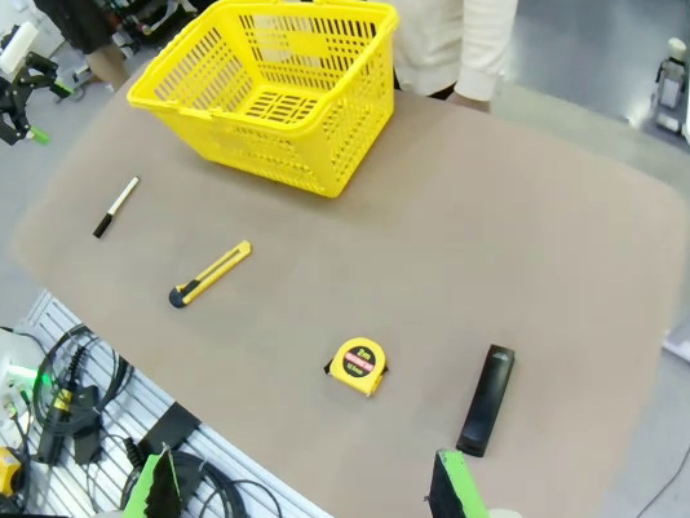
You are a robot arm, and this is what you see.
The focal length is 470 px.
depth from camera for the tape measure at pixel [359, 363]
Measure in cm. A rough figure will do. 53 centimetres
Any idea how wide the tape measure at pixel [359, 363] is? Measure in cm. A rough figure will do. 6 centimetres
